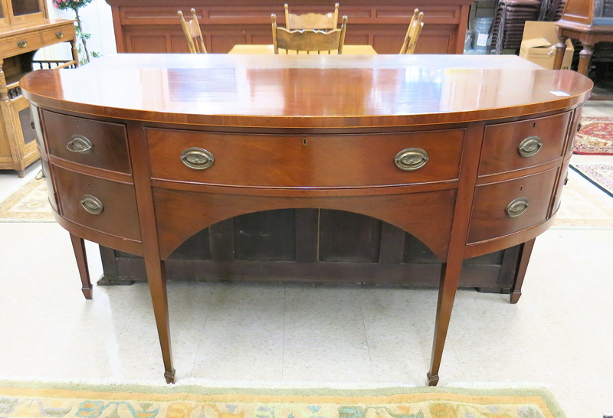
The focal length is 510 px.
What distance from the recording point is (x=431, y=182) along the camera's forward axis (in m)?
1.24

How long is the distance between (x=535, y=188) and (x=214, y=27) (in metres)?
3.47

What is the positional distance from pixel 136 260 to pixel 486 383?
4.33ft

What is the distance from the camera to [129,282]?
203 cm

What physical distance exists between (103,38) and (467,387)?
608 centimetres

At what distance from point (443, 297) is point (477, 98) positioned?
0.56 m

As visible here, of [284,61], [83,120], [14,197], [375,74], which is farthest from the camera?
[14,197]

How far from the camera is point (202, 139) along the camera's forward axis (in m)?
1.18

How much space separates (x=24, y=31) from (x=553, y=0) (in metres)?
5.58

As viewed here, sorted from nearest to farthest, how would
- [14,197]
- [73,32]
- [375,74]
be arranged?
[375,74] → [14,197] → [73,32]

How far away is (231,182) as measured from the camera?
1.22 meters

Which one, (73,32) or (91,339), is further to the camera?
(73,32)

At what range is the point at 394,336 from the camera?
176 centimetres

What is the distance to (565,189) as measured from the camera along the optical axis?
294cm

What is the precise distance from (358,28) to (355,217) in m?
2.87

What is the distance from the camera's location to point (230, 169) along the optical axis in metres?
1.21

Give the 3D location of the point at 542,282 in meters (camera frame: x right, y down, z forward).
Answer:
(0.98, 0.31, 2.09)

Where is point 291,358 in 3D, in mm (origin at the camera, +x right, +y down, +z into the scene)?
(-49, 488, 1645)

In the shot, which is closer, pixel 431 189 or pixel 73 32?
pixel 431 189

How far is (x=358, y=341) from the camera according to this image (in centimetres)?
173

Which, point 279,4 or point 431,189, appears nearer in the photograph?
point 431,189

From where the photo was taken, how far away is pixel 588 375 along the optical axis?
1.59m

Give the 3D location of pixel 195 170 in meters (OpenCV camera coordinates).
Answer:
(-0.27, -0.09, 1.22)
